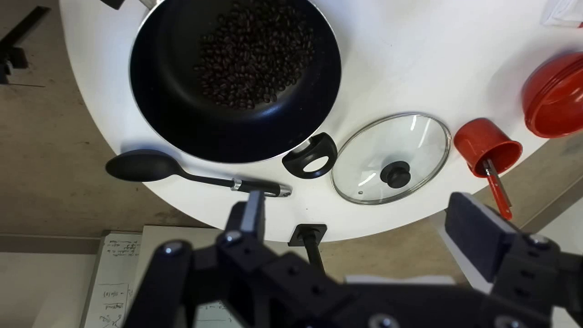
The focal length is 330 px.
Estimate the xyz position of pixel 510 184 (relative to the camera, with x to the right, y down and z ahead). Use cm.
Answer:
(150.6, 14.0, 229.7)

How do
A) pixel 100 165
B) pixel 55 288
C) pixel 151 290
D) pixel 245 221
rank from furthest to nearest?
pixel 55 288 > pixel 100 165 > pixel 245 221 > pixel 151 290

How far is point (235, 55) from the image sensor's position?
1.544 ft

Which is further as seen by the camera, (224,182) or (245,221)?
(224,182)

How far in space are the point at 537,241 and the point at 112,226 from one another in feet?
6.923

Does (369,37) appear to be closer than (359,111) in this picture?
Yes

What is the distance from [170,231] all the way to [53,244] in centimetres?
61.5

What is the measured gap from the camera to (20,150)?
1.432m

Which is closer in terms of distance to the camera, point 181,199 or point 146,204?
point 181,199

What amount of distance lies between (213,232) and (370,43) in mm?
1768

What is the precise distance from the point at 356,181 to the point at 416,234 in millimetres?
1860

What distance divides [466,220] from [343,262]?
2.436 meters

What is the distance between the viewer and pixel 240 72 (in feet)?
1.604

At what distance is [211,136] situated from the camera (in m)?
0.510

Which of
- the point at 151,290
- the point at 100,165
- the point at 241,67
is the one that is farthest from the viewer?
the point at 100,165

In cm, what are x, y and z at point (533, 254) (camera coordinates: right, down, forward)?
(7.8, 2.9, 10.8)

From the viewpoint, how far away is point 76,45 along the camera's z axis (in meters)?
0.433

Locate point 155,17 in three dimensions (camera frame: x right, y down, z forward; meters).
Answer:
(-0.161, -0.174, 0.396)

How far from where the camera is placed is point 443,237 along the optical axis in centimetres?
118.0

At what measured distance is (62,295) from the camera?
169.5 cm

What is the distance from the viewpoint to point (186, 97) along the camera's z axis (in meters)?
0.500

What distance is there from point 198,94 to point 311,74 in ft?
0.564

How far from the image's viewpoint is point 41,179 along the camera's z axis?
1.562m
